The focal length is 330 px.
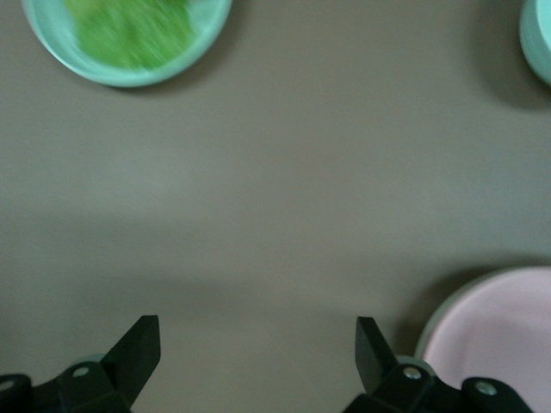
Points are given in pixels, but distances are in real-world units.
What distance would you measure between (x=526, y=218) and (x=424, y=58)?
17.5 centimetres

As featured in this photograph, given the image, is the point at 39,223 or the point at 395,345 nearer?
the point at 395,345

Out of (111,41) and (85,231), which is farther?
(85,231)

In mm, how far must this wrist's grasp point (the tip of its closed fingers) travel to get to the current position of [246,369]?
179

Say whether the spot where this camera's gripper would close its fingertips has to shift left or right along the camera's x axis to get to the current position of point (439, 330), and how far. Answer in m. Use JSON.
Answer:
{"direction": "right", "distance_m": 0.142}

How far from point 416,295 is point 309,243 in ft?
0.36

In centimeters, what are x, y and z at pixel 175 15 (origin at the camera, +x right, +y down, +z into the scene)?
(-9.4, -17.9, 30.3)

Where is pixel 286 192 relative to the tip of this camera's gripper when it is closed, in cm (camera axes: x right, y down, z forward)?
(1.8, -7.9, 15.2)

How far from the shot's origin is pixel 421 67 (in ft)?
1.02

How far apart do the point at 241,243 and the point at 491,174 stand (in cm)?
24.0

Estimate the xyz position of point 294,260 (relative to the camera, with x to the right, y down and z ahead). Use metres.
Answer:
(0.016, 0.047, 0.315)

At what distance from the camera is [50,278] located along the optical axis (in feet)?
1.08

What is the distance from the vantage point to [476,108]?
30.6cm

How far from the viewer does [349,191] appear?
0.31 m

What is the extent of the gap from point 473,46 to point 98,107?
365 mm

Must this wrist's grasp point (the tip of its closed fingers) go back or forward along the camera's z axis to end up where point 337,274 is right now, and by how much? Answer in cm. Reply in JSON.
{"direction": "forward", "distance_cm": 14.8}

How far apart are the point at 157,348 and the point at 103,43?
11.41 inches

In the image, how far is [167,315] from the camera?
0.32 m

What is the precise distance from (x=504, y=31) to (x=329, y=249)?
259 millimetres

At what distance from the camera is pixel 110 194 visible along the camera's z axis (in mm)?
328

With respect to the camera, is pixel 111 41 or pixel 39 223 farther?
pixel 39 223

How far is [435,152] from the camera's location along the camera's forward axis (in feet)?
1.01

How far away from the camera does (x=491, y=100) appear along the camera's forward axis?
306 mm

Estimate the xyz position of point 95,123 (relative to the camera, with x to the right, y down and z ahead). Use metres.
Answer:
(-0.183, -0.087, 0.330)

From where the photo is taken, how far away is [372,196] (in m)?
0.31
